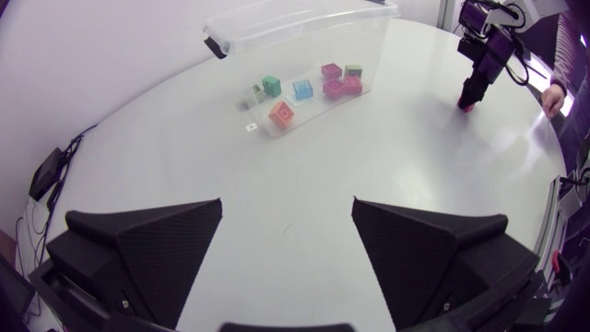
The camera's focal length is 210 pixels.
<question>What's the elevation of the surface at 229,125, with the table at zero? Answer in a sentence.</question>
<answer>Its height is 0.0 inches.</answer>
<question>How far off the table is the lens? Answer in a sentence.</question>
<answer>It's 9.7 inches up.</answer>
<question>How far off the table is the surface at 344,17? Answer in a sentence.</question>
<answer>Its height is 6.8 inches.</answer>
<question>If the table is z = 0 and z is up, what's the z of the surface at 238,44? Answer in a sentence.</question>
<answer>Its height is 6.9 inches.</answer>
